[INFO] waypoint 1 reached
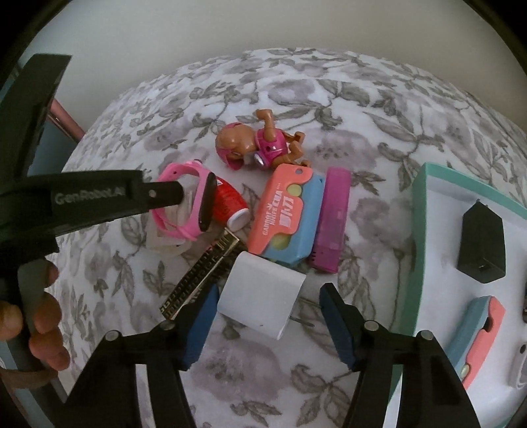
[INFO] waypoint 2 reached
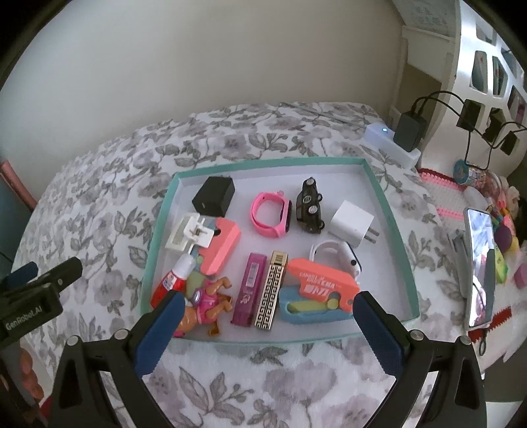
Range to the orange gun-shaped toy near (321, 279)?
168 millimetres

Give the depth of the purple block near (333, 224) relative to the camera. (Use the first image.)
131 millimetres

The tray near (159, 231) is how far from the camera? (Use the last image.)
234 millimetres

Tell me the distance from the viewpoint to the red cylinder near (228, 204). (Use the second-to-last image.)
143 millimetres

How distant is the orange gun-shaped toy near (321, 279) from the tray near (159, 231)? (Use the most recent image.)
202 millimetres

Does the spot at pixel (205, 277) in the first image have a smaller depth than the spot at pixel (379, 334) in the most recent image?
no

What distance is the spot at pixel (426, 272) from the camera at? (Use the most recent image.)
195 millimetres

